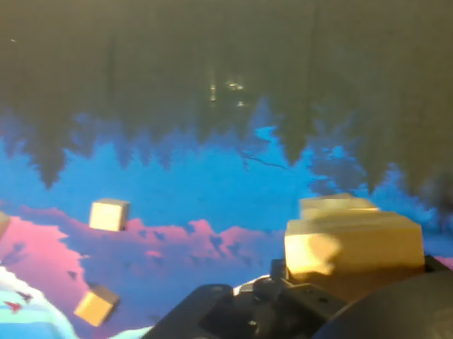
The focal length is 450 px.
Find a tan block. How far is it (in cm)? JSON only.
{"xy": [99, 302], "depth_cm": 50.6}
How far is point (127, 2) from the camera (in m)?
0.517
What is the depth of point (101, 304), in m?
0.506
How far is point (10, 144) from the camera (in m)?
0.523
